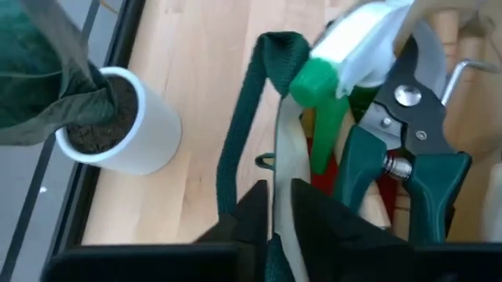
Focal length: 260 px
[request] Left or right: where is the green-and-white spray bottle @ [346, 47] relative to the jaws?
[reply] right
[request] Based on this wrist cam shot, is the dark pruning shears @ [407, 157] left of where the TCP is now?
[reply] No.
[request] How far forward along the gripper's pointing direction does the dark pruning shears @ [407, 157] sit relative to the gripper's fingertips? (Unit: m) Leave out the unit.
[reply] 0.013
